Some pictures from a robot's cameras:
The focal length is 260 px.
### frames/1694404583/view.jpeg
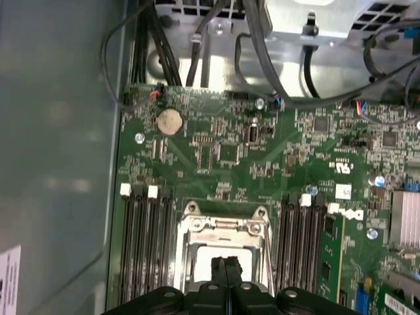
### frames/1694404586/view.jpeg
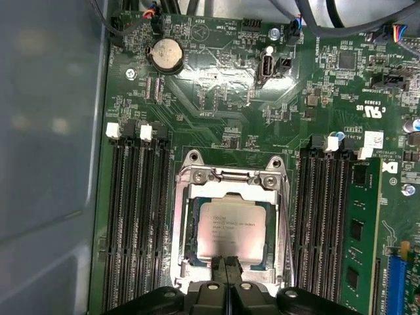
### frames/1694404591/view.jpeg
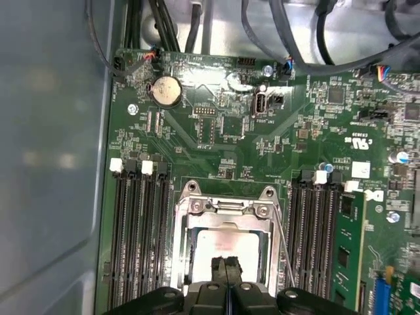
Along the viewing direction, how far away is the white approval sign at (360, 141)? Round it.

About 19 centimeters

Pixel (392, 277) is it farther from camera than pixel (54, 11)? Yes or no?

Yes

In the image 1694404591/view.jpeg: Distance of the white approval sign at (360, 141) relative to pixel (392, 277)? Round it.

About 10 centimeters

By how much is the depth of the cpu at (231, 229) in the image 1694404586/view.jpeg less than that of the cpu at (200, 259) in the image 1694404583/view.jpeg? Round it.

3 centimeters

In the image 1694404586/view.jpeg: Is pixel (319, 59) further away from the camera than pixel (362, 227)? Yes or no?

Yes

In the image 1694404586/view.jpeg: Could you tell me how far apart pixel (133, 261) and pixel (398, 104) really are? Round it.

About 21 centimeters

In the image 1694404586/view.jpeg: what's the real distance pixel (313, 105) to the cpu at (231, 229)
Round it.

About 10 centimeters

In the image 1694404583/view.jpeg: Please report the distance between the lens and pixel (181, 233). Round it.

About 21 centimeters

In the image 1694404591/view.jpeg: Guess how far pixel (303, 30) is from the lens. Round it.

About 20 centimeters

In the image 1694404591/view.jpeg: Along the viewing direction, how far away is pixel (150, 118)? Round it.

About 19 centimeters

